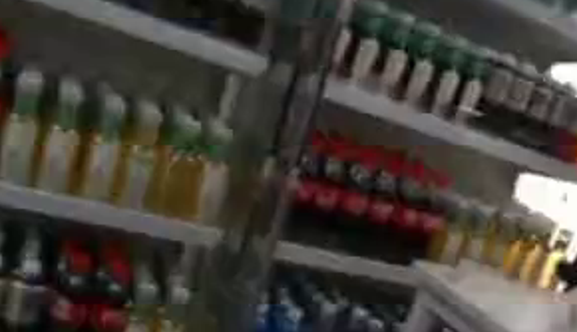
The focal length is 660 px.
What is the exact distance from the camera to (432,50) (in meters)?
1.49

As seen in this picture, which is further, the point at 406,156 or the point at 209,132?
the point at 406,156

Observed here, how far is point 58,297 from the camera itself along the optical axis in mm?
1258

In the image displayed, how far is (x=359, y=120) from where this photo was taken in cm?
172.8

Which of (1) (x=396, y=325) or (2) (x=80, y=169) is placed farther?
(1) (x=396, y=325)

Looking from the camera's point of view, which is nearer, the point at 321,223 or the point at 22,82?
the point at 22,82

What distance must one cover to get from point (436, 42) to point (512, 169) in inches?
26.68

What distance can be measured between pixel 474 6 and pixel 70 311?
1.12 m

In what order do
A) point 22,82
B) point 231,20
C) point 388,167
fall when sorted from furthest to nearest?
point 388,167, point 231,20, point 22,82

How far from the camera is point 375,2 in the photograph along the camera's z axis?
1430mm

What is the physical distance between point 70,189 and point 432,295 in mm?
730

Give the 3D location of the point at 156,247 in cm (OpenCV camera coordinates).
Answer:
(-29.3, 18.5, 149.0)

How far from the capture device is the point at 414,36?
146.6 cm

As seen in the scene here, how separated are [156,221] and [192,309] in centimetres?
22.6

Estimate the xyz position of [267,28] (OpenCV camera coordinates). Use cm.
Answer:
(-3.9, -27.3, 136.4)

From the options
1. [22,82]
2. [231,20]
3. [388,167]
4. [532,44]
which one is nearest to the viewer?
[22,82]

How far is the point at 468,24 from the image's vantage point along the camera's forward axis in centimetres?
169.1

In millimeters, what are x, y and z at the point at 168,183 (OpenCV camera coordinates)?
(-233, 38, 1315)

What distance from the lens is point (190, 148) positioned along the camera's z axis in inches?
52.05

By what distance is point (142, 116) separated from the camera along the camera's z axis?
1.28m

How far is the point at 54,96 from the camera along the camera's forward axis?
1247mm

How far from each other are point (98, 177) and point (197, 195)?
0.19 m

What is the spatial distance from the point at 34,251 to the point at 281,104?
0.56 m
